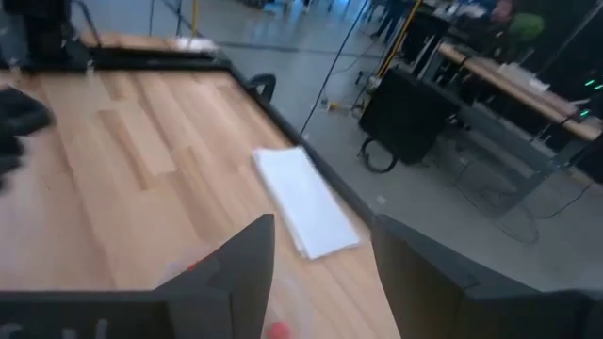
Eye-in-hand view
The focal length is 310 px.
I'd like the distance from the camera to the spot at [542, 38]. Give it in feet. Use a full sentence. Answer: In this image, the depth of the spot at [542, 38] is roughly 7.9 ft.
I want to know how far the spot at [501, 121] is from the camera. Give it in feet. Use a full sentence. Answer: Seen from the camera, the spot at [501, 121] lies at a depth of 8.0 ft.
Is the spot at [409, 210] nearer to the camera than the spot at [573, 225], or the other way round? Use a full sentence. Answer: Between the spot at [573, 225] and the spot at [409, 210], the lens is nearest to the spot at [409, 210].
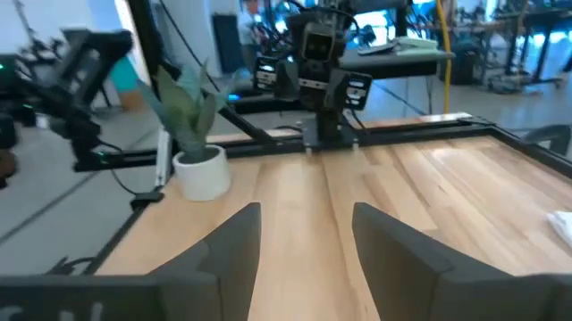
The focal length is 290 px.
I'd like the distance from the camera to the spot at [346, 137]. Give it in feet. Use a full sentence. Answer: In this image, the depth of the spot at [346, 137] is roughly 2.2 ft.
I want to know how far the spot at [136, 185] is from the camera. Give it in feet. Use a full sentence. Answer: Seen from the camera, the spot at [136, 185] lies at a depth of 2.1 ft.
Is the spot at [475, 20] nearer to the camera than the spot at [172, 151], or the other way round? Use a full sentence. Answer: Between the spot at [172, 151] and the spot at [475, 20], the lens is nearest to the spot at [172, 151].
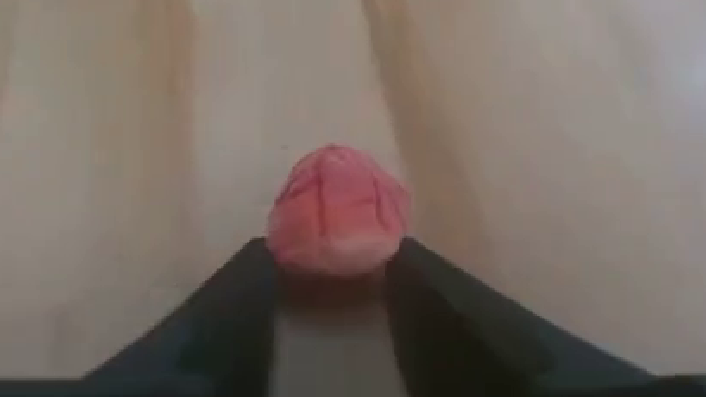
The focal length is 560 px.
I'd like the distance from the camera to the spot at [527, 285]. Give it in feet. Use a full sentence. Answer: In this image, the depth of the spot at [527, 285] is roughly 0.4 ft.
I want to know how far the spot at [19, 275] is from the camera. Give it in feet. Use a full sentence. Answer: Seen from the camera, the spot at [19, 275] lies at a depth of 0.3 ft.
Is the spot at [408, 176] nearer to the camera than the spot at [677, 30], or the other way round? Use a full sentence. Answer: Between the spot at [677, 30] and the spot at [408, 176], the lens is nearest to the spot at [408, 176].
